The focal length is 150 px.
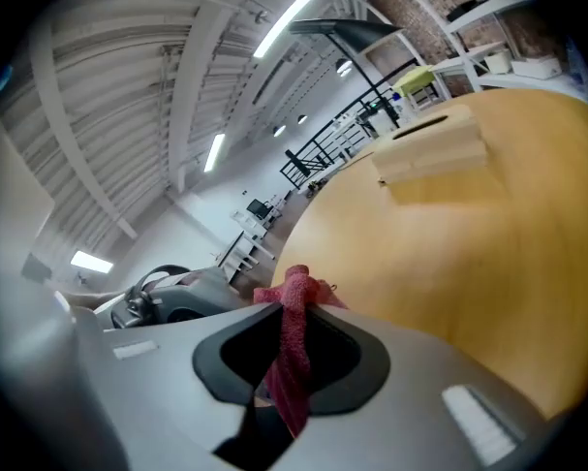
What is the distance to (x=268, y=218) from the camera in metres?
4.116

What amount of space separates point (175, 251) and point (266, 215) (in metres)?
2.495

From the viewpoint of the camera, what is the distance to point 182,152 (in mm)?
2052

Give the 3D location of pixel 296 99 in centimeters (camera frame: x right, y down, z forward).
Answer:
(8.4, -454.7, 380.3)

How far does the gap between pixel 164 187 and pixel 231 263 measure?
250.7cm

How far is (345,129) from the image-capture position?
2.008 metres

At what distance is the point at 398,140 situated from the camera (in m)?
0.230

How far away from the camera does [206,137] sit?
268.7 centimetres

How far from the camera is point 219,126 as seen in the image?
276.1 cm

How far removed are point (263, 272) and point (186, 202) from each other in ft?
8.922

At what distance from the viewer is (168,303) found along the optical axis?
0.336ft

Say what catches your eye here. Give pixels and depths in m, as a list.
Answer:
- red cloth (291,349): 0.085 m

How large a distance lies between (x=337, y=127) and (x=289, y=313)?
2.875 metres

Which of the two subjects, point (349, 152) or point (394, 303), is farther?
point (349, 152)

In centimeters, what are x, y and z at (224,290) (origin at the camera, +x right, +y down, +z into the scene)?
(-6.9, 5.5, 13.3)

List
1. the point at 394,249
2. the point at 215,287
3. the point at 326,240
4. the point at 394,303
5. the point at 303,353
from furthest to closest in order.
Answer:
the point at 326,240
the point at 394,249
the point at 394,303
the point at 215,287
the point at 303,353

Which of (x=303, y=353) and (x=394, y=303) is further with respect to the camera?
(x=394, y=303)

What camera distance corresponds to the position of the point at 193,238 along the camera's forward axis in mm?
3125
